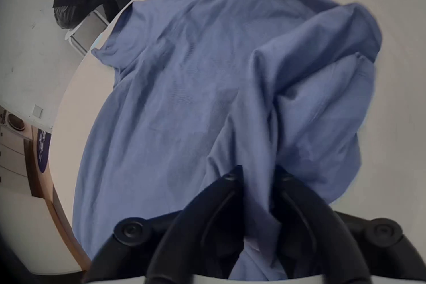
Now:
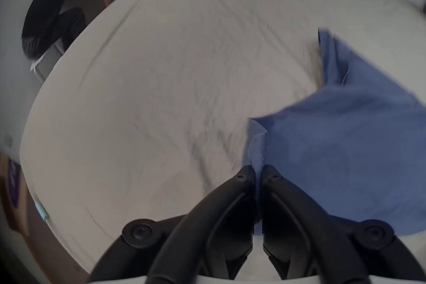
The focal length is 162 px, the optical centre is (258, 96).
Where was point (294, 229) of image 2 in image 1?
on the gripper
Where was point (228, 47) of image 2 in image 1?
[394, 85]
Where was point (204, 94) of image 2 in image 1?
[381, 160]
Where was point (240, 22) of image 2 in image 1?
[393, 42]
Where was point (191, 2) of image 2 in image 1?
out of view
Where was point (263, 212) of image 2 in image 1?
on the gripper
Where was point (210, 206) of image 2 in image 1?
on the gripper
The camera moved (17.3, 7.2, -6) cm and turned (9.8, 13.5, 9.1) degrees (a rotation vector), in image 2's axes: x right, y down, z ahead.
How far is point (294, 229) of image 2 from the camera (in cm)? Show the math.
Same point in image 1: it moves with the camera, so can't triangulate
Depth by eye ~ 5.3 cm
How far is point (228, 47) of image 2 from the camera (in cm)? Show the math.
Same point in image 1: (394, 85)
Lens distortion: too large to triangulate
Depth by eye ~ 25.0 cm
